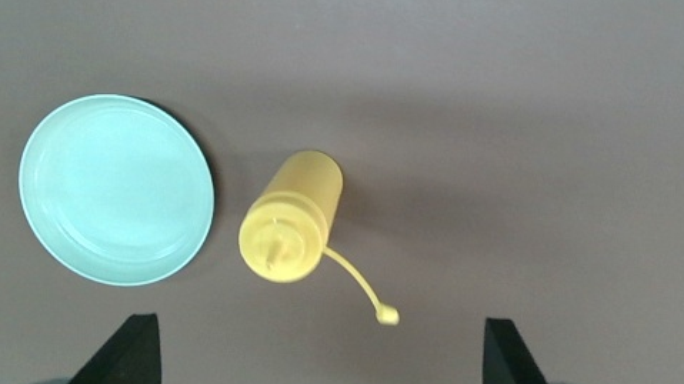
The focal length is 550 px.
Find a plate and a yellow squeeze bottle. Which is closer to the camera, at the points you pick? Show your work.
Plate: at (117, 186), depth: about 56.4 cm
Yellow squeeze bottle: at (284, 229), depth: about 39.1 cm
Compare the depths: 39.1 < 56.4
Closer: yellow squeeze bottle
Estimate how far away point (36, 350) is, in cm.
61.4
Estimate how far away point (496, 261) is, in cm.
56.7
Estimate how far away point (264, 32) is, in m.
0.54
